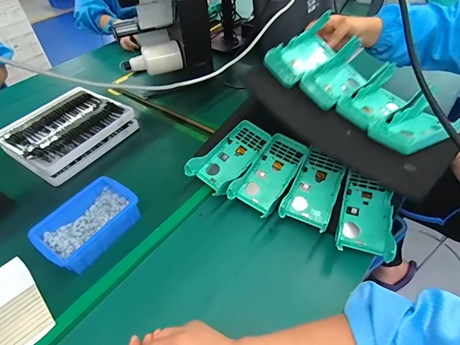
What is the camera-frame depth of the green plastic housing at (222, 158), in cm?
54.8
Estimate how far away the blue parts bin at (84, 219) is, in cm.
48.2
